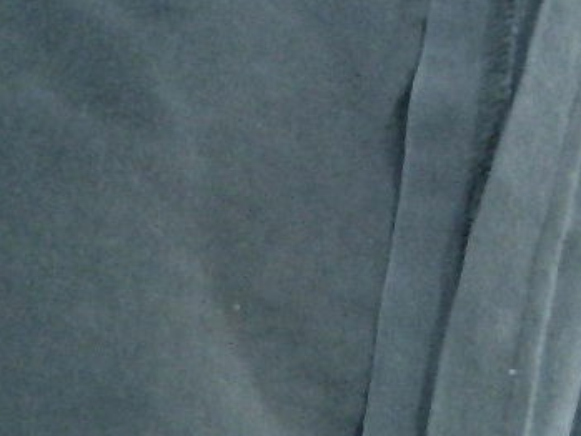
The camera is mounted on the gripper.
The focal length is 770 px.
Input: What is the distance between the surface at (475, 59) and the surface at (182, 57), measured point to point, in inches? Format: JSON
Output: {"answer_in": 2.6}
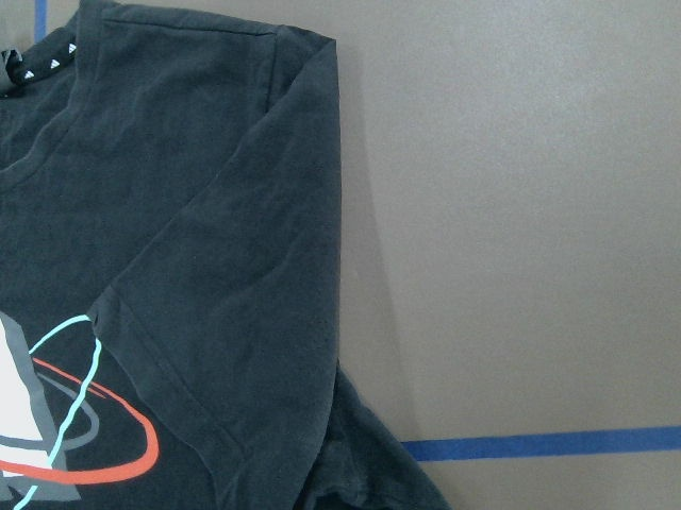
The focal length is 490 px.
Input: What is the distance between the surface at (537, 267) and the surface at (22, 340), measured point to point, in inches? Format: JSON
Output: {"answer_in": 11.9}
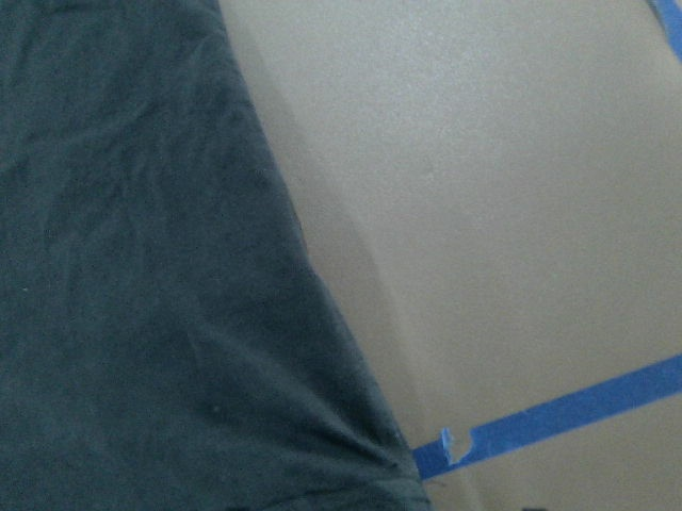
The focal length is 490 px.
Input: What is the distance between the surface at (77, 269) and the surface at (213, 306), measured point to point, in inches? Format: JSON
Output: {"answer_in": 2.7}
